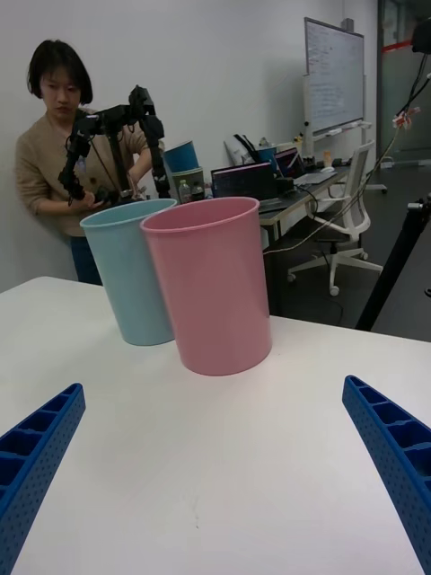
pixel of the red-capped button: No red-capped button in view.
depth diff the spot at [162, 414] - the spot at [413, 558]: 0.19 metres.
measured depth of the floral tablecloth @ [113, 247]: Not in this picture.
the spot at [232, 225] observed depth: 0.42 metres.
